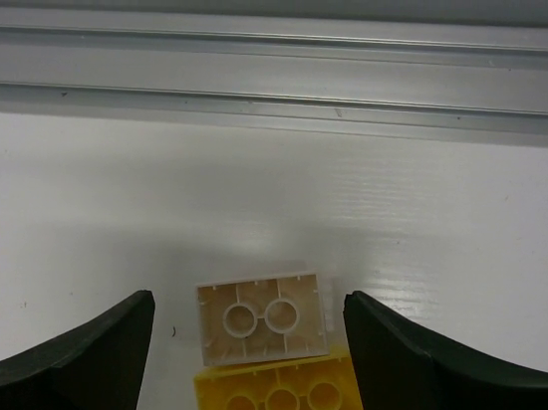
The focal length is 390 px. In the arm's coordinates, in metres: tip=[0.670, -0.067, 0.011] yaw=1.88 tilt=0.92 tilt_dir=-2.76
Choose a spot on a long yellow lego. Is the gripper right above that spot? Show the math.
Long yellow lego: pixel (275, 405)
Where the gripper would land: (248, 300)
Gap right in the picture ≈ 0.010 m
Gap up in the picture ≈ -0.037 m
Picture right, in the arm's axes = (cos(yaw), sin(yaw)) = (cos(1.88), sin(1.88)) = (-0.304, 0.953)
Picture up, in the arm's axes = (-sin(yaw), cos(yaw)) = (-0.953, -0.304)
Move = gap right * picture right + gap up * picture up = 0.010 * (-0.304, 0.953) + (-0.037) * (-0.953, -0.304) = (0.032, 0.021) m
Target = tip + move = (0.670, -0.067) + (0.032, 0.021) = (0.702, -0.046) m
Length of the move = sqrt(0.032^2 + 0.021^2) = 0.038 m
Lined up (within 0.02 m)? 0.038 >= 0.02, so no
